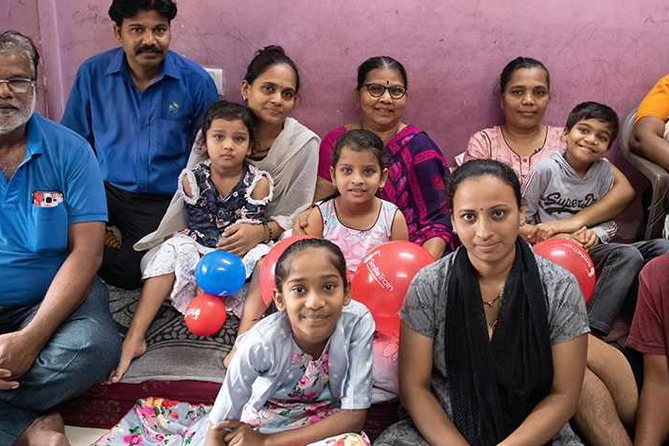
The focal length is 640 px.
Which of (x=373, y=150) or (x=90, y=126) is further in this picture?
(x=90, y=126)

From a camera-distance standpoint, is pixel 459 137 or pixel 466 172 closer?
pixel 466 172

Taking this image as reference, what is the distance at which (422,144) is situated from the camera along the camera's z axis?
3223 millimetres

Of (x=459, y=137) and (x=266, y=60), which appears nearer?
(x=266, y=60)

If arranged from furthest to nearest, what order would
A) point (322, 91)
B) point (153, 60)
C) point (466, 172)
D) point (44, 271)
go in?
point (322, 91) > point (153, 60) > point (44, 271) > point (466, 172)

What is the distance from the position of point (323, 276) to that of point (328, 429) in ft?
1.55

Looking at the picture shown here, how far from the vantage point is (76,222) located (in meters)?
2.44

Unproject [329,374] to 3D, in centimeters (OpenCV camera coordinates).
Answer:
(-1, 47, 200)

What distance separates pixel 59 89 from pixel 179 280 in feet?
5.28

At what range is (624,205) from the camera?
3.07 m

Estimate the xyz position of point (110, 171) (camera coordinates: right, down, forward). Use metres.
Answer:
(-1.11, -0.25, 3.20)

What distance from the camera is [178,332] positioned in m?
2.71

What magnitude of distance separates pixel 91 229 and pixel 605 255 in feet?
7.04

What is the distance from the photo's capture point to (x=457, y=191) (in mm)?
1868

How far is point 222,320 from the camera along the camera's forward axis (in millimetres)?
2641

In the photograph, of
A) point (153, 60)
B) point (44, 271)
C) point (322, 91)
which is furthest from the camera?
point (322, 91)

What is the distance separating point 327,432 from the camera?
193 cm

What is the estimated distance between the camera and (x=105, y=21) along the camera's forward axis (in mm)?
3553

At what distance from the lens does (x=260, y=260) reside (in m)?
2.78

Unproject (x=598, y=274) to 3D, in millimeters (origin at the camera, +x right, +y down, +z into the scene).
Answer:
(1177, 228, 2797)

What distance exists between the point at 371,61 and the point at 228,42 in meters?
0.85

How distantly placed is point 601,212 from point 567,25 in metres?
1.11

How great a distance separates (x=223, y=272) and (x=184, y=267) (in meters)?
0.28
